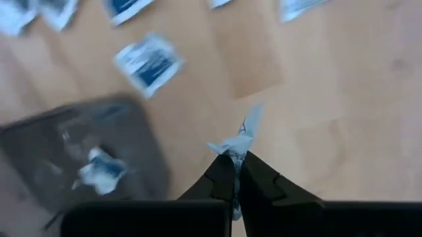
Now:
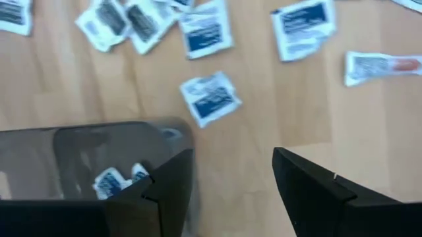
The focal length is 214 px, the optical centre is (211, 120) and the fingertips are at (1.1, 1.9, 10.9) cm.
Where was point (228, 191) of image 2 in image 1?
[194, 154]
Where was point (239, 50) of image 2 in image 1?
[164, 3]
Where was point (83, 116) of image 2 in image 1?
[22, 112]
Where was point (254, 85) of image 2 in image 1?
[192, 40]
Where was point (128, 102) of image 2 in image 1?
[68, 87]
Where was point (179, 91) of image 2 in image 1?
[114, 65]
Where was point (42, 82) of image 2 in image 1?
out of view
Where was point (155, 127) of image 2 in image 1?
[99, 106]
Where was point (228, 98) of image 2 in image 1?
[168, 60]
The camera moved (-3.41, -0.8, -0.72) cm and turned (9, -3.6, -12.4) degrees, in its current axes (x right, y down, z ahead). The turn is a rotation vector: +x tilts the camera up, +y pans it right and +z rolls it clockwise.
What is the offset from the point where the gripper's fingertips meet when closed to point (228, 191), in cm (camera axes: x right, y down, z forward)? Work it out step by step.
In image 1: (194, 154)
Lens distortion: small
Without the rotation = (194, 154) rotated by (-9, 3.6, 12.4) degrees = (196, 186)
Parallax in x = 196 - 228 = -32 px
Pixels from centre = 196 - 211 = -15 px
Depth = (focal length * move right - pixels from centre * move ahead) / parallax = (214 * (-3.41) - (-15) * (-0.72)) / (-32) = (-729.74 - 10.8) / (-32) = -740.54 / (-32) = 23.1 cm
Right of the camera = (x - centre x) * depth / focal length = (228 - 211) * 23.1 / 214 = 1.8 cm
Down from the camera = (y - centre y) * depth / focal length = (191 - 120) * 23.1 / 214 = 7.7 cm
Offset = (right, down, depth) - fingertips = (1.8, 7.7, 23.1) - (1.1, 1.9, 10.9) = (0.7, 5.8, 12.2) cm
Between the fingers? no
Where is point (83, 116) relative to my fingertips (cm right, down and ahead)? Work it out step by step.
In image 1: (22, 112)
Lens distortion: small
Without the rotation = (22, 112) rotated by (-9, 3.6, 12.4) degrees = (48, 108)
Parallax in x = 48 - 83 = -35 px
Pixels from centre = 48 - 211 = -163 px
Depth = (focal length * move right - pixels from centre * move ahead) / parallax = (214 * (-3.41) - (-163) * (-0.72)) / (-35) = (-729.74 - 117.36) / (-35) = -847.1 / (-35) = 24.2 cm
Right of the camera = (x - centre x) * depth / focal length = (83 - 211) * 24.2 / 214 = -14.5 cm
Down from the camera = (y - centre y) * depth / focal length = (116 - 120) * 24.2 / 214 = -0.5 cm
Offset = (right, down, depth) - fingertips = (-14.5, -0.5, 24.2) - (1.1, 1.9, 10.9) = (-15.6, -2.4, 13.3) cm
Between the fingers? no
